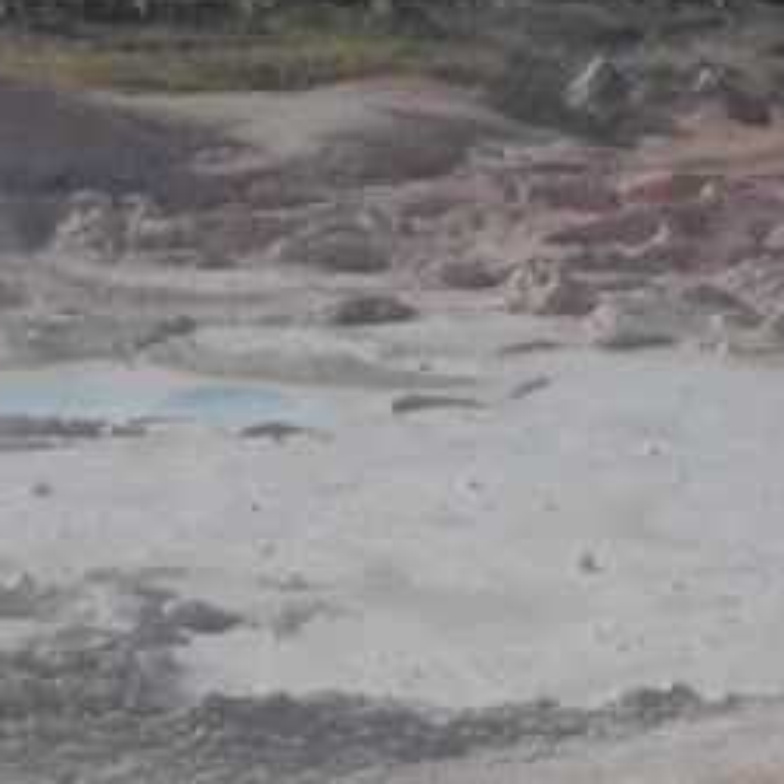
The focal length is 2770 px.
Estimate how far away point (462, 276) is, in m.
15.367
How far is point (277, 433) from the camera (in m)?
11.734
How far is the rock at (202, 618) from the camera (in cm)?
868.0
